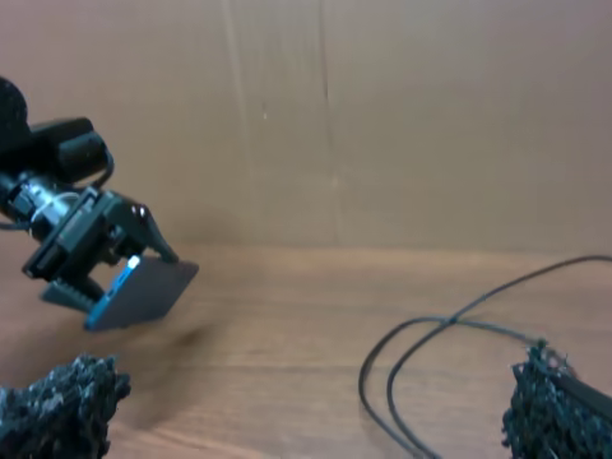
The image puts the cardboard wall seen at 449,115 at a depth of 558 mm.
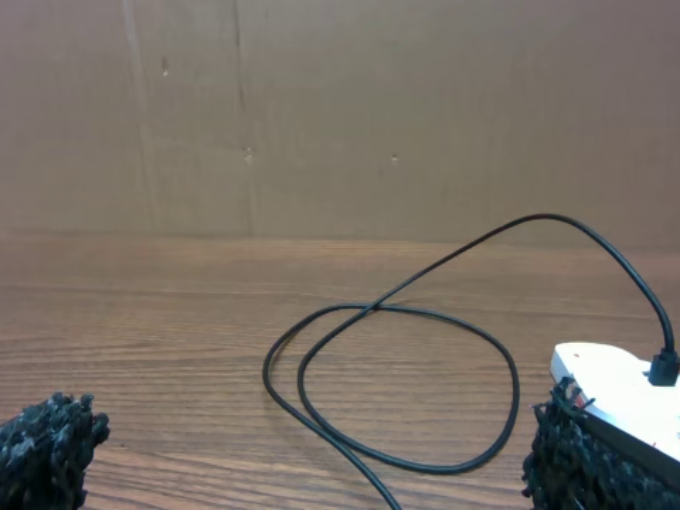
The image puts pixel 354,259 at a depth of 582 mm.
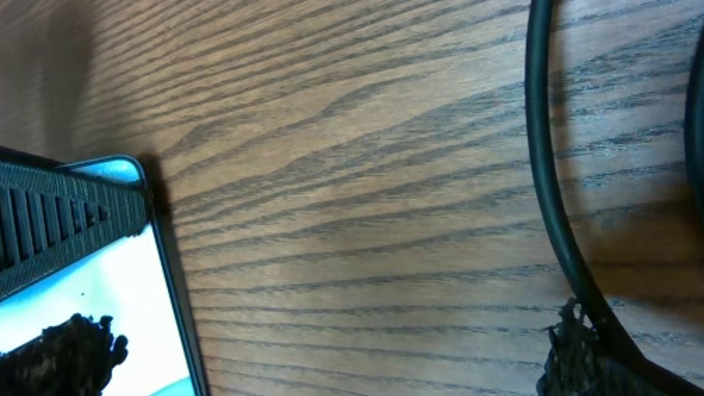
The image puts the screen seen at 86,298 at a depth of 222 mm.
